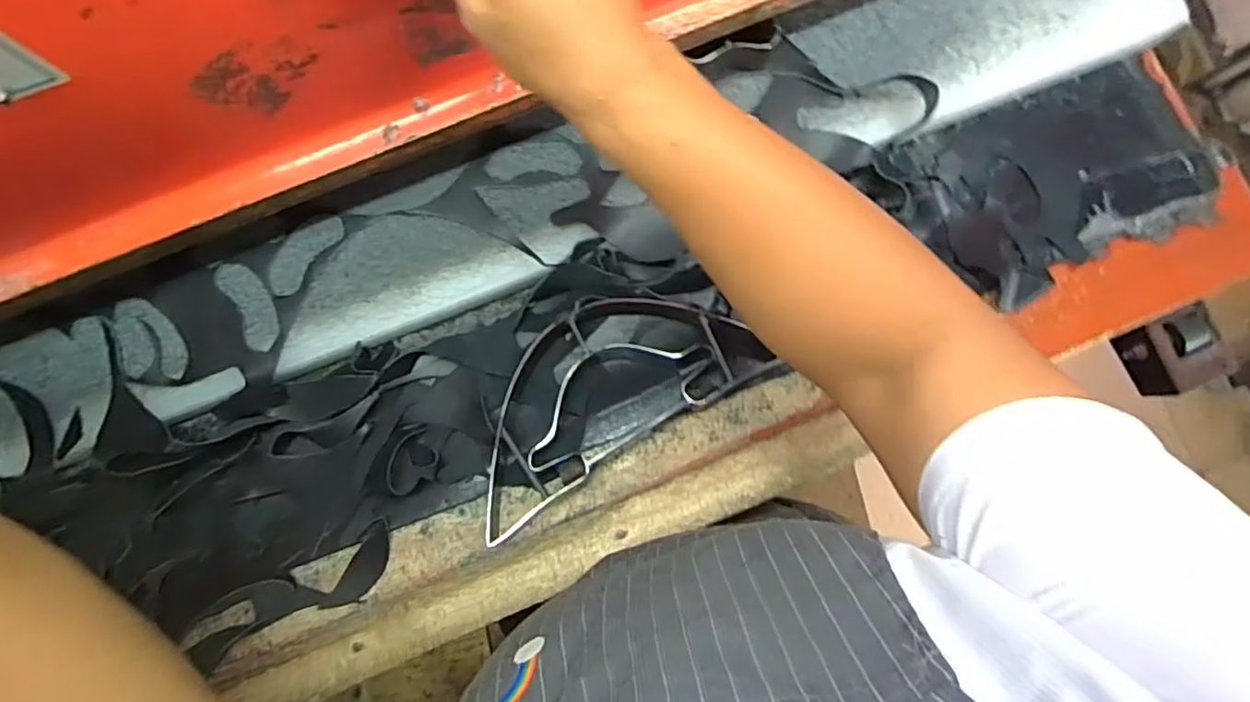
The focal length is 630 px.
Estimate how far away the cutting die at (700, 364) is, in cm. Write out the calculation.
Opposite edges: (483, 542), (777, 358)
Real span ≈ 26.8 cm
Apparent span = √((777 - 483)² + (542 - 358)²) = 347 px
Depth = focal length × real span / apparent span = 630 × 26.8 / 347 = 48.7 cm
